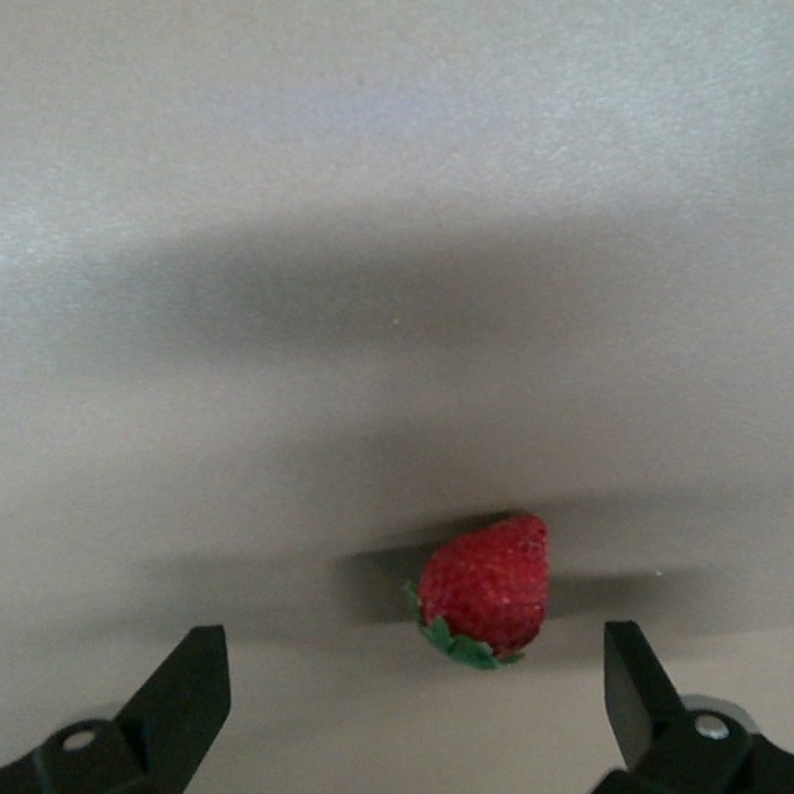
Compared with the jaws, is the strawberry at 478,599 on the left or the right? Right.
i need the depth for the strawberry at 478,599 14.2 centimetres.
